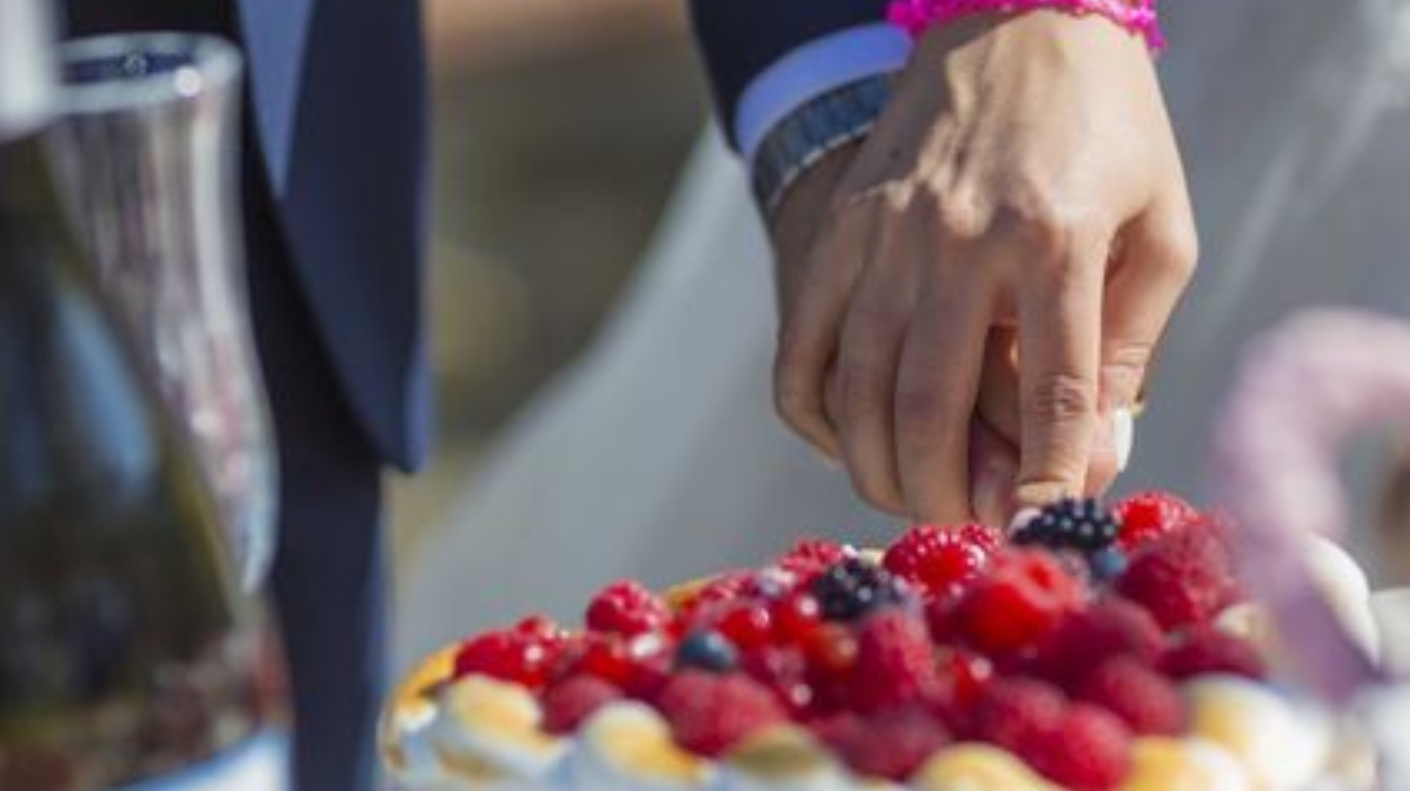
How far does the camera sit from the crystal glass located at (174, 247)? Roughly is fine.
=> Roughly 1.06 m
